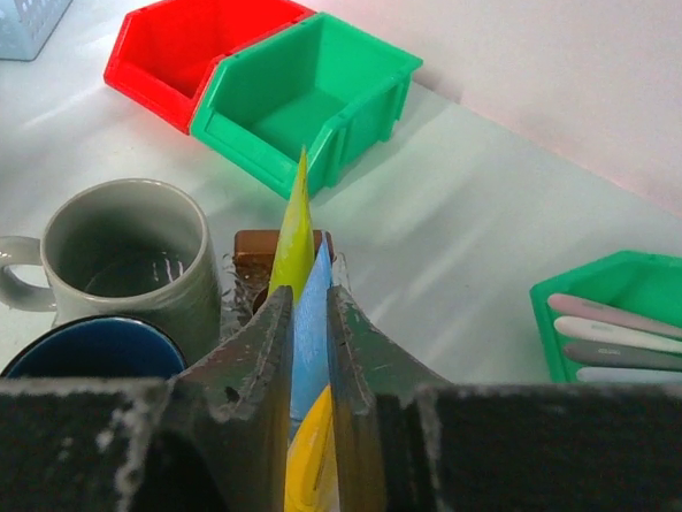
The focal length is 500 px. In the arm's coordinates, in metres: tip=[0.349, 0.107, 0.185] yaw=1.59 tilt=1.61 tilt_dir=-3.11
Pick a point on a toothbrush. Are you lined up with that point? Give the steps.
Toothbrush: pixel (565, 304)
Going straight down, the gripper lands at: (288, 473)
Offset right in the image ≈ 0.169 m
Offset up in the image ≈ 0.088 m
Image right, in the arm's axes = (cos(yaw), sin(yaw)) = (cos(1.59), sin(1.59)) = (-0.019, 1.000)
Image up, in the arm's axes = (-sin(yaw), cos(yaw)) = (-1.000, -0.019)
Move = offset right · image right + offset up · image up = 0.169 · (-0.019, 1.000) + 0.088 · (-1.000, -0.019) = (-0.091, 0.167) m
Target = tip + move = (0.349, 0.107) + (-0.091, 0.167) = (0.258, 0.274) m
Distance to move = √((-0.091)² + 0.167²) = 0.190 m
Lined up (within 0.02 m)? 0.190 ≥ 0.02, so no
